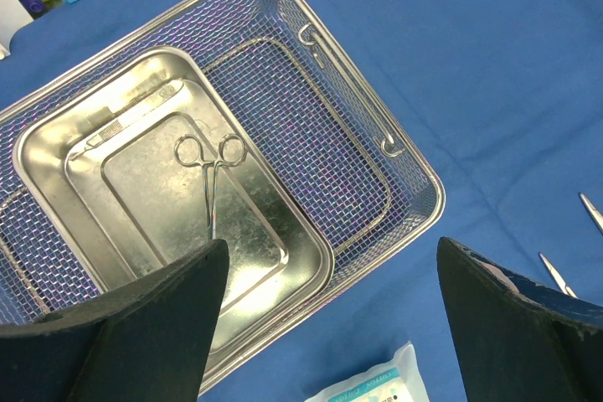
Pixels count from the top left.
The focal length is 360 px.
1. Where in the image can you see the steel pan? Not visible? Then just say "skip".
(38, 159)
